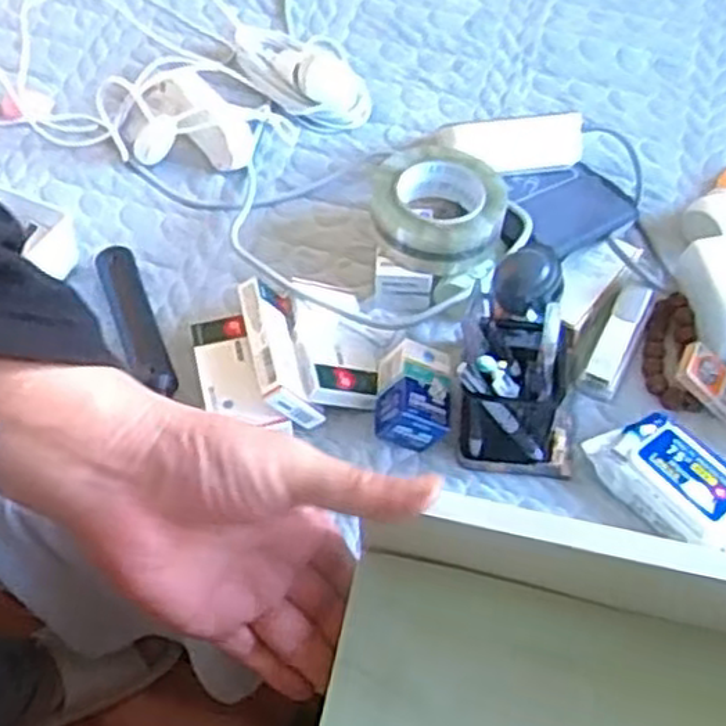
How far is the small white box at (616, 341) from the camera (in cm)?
80.8
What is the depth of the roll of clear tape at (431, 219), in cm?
83.6
